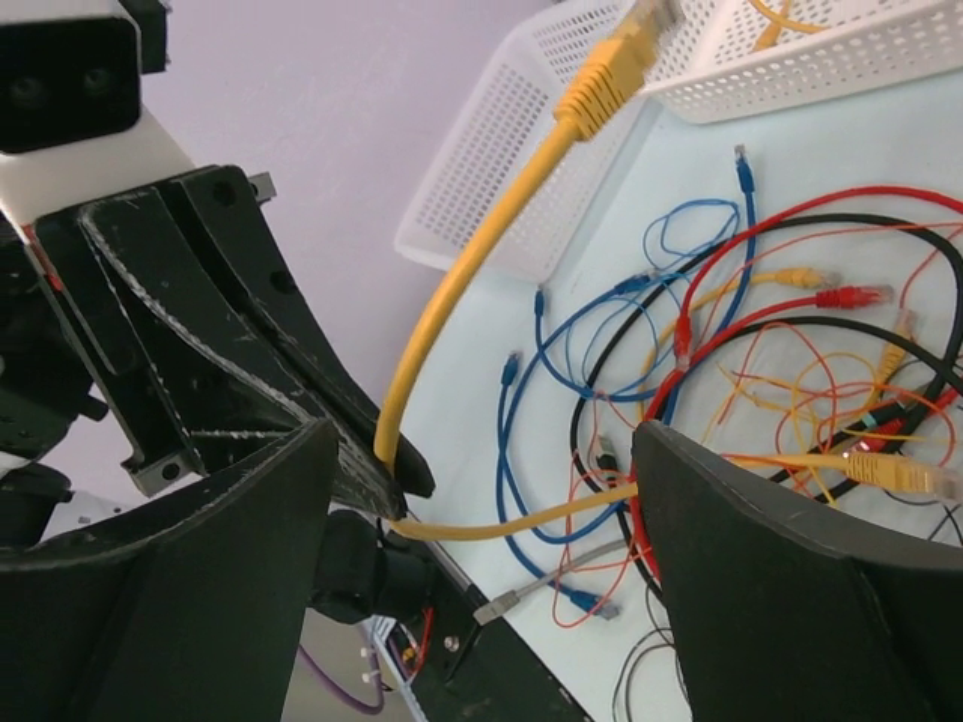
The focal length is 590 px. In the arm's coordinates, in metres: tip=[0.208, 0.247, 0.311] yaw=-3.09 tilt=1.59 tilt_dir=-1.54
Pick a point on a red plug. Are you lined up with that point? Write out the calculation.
Red plug: pixel (847, 297)
Where the gripper would land if it went straight down: (910, 643)
Offset right in the picture: about 0.056 m (as if seen from straight overhead; perspective puts the point's pixel left of the landing spot)
Offset up in the picture: about 0.199 m
Picture right, in the arm's axes = (cos(yaw), sin(yaw)) = (cos(-3.09), sin(-3.09)) = (-0.999, -0.052)
Picture up, in the arm's axes = (-sin(yaw), cos(yaw)) = (0.052, -0.999)
Move = offset right * picture right + offset up * picture up = 0.056 * (-0.999, -0.052) + 0.199 * (0.052, -0.999) = (-0.046, -0.202) m
Target = tip + move = (0.208, 0.247) + (-0.046, -0.202) = (0.162, 0.045) m
Distance to move = sqrt((-0.046)^2 + (-0.202)^2) = 0.207 m
Lined up (within 0.02 m)? 0.207 >= 0.02, so no
